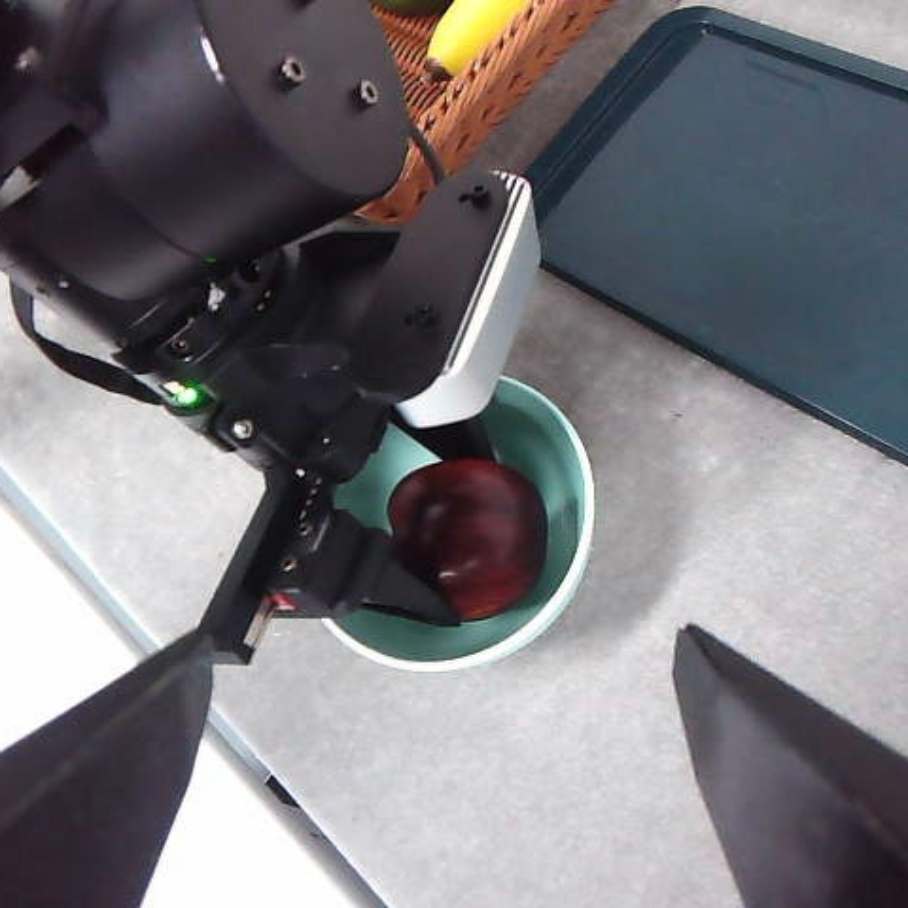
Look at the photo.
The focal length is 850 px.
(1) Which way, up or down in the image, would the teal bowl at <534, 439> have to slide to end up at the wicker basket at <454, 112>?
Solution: Up
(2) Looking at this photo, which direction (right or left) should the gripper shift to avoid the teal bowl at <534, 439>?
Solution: Left
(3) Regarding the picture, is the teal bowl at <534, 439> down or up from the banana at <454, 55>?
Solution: Down
